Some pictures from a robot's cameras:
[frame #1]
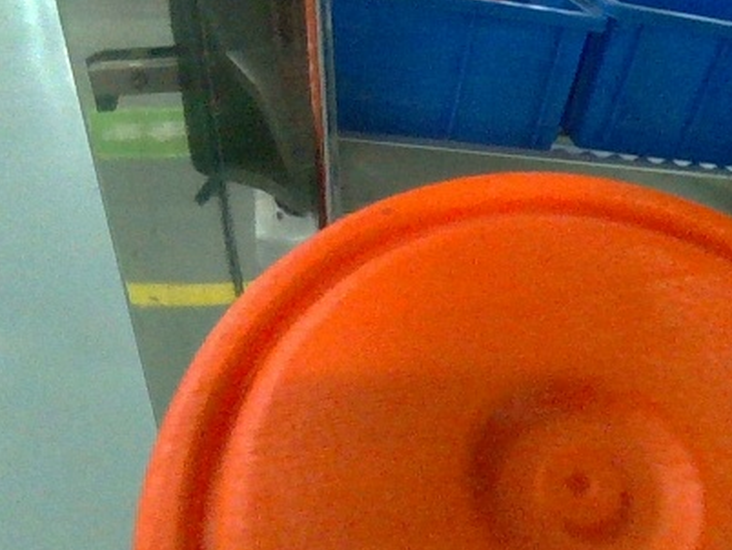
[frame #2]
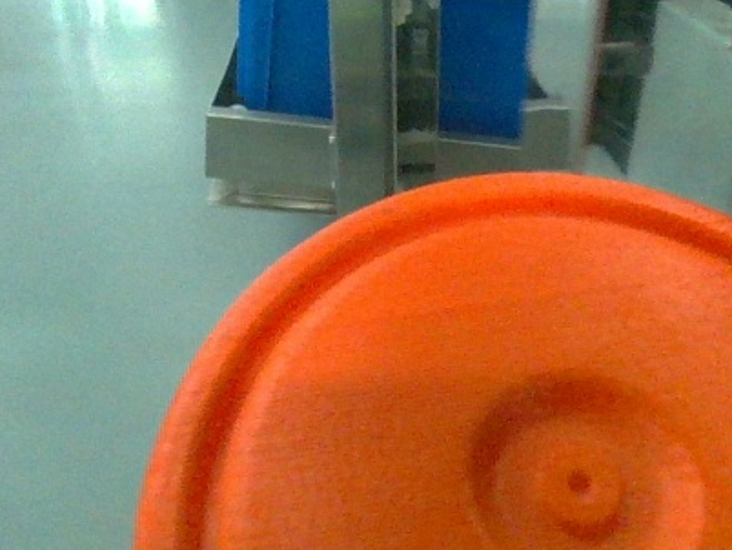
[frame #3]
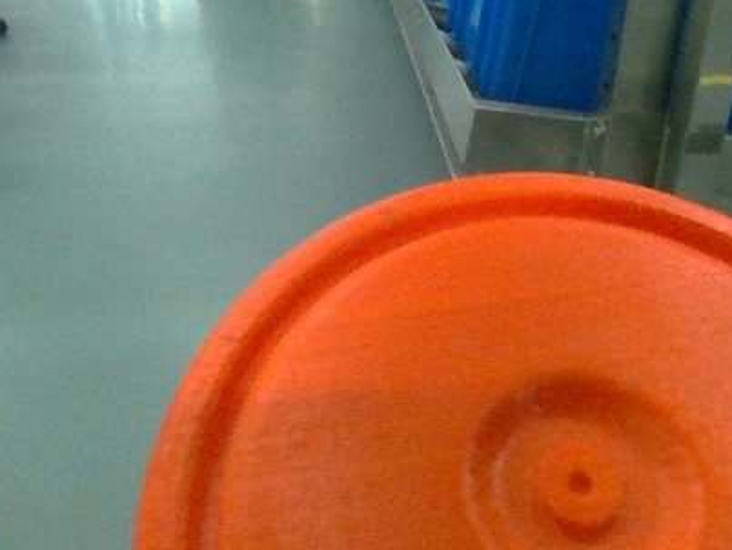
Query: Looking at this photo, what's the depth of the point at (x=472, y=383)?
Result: ~8.1 centimetres
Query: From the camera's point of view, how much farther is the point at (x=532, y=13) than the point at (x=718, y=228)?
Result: ~67.7 centimetres
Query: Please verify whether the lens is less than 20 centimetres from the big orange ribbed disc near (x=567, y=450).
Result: yes
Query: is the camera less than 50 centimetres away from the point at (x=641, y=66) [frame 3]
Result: no
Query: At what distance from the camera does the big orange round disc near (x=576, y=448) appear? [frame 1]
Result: ~7.7 centimetres
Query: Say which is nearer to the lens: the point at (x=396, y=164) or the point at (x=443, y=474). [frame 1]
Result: the point at (x=443, y=474)
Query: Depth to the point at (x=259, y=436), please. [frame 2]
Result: ~7.6 centimetres
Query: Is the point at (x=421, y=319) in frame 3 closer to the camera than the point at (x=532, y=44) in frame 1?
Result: yes
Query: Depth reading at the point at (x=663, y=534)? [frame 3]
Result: ~7.3 centimetres
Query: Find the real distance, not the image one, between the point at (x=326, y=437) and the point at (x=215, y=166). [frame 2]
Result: ~73.1 centimetres
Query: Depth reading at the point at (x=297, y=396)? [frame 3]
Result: ~8.3 centimetres
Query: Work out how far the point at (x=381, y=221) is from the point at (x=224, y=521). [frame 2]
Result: ~3.6 centimetres
